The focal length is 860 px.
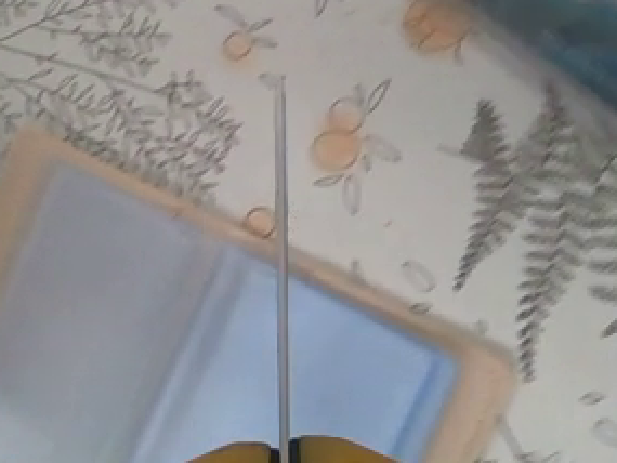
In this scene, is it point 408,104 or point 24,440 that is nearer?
point 408,104

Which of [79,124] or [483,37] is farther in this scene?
[79,124]

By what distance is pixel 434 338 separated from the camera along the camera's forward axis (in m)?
0.225

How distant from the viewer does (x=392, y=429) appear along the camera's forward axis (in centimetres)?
22.7

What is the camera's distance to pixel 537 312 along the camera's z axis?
21.8 cm

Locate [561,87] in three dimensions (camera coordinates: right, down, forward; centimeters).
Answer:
(6.4, -3.6, 21.5)

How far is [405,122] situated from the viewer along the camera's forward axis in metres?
0.230

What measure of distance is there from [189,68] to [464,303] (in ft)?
0.341

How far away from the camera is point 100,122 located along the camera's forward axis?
258 mm

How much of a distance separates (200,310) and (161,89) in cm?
6.6

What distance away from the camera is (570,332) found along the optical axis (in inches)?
8.47

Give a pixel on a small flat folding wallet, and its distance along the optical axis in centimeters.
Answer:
(195, 351), 24.4 centimeters

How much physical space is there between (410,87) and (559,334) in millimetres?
74

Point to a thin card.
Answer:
(280, 286)

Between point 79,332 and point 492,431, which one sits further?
point 79,332

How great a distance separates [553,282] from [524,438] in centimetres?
3.9

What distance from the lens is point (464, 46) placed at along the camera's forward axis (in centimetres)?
22.6

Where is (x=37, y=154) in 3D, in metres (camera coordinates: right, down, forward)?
(-0.085, -0.024, 0.264)

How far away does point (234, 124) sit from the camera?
24.4cm
